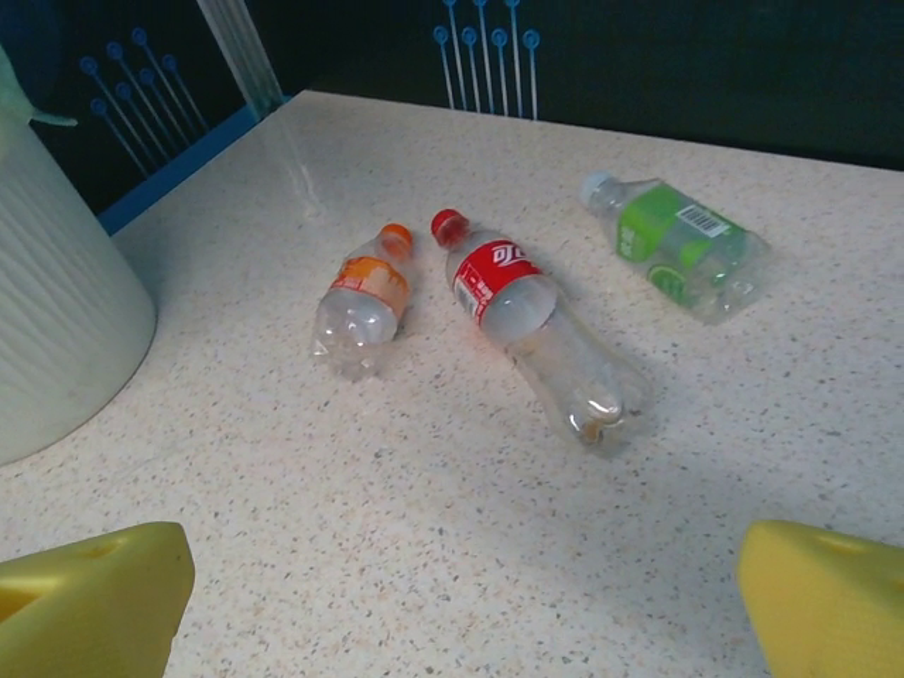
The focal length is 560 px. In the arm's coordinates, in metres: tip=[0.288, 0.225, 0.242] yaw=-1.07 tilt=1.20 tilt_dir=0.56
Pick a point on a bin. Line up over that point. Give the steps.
Bin: pixel (50, 324)
Where the gripper would land: below the image
Gap right in the image ~ -0.319 m
Gap up in the image ~ 0.240 m
Image right, in the arm's axes = (cos(yaw), sin(yaw)) = (cos(-1.07), sin(-1.07)) = (0.480, -0.877)
Image up, in the arm's axes = (-sin(yaw), cos(yaw)) = (0.877, 0.480)
Move = gap right * image right + gap up * image up = -0.319 * (0.480, -0.877) + 0.240 * (0.877, 0.480) = (0.057, 0.395) m
Target = tip + move = (0.288, 0.225) + (0.057, 0.395) = (0.345, 0.620) m
Distance to move = sqrt(0.057**2 + 0.395**2) = 0.399 m
Lined up to begin with (within 0.02 m)? 0.399 >= 0.02, so no
